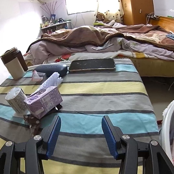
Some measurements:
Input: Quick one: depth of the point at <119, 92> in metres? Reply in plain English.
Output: The depth is 0.23 meters.
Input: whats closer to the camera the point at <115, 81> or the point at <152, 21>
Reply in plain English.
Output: Should be the point at <115, 81>.
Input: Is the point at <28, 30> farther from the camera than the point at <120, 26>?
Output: Yes
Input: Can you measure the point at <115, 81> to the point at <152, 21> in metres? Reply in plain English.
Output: My estimate is 2.12 meters.
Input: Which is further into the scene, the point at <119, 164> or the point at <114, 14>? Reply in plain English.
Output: The point at <114, 14> lies farther out.
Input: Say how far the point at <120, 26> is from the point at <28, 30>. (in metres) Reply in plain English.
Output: Around 1.82 meters.
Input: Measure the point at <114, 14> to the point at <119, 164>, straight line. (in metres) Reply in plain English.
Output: 2.93 meters or so.
